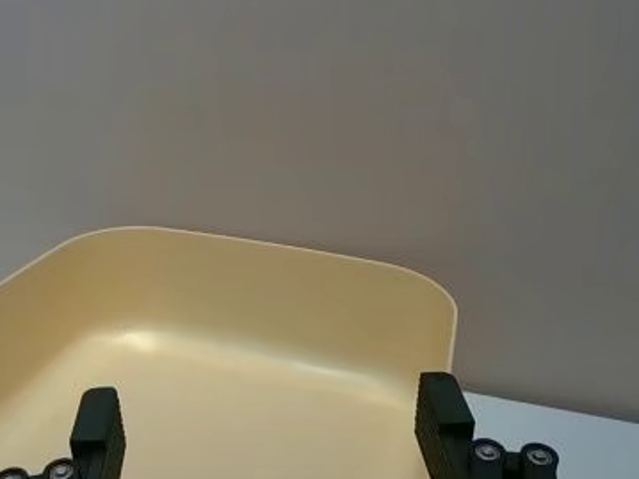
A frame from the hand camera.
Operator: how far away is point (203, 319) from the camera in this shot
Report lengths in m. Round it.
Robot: 0.46
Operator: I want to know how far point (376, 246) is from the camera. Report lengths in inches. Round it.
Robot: 17
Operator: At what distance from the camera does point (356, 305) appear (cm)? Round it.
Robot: 44
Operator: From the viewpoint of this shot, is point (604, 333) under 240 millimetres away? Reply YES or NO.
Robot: NO
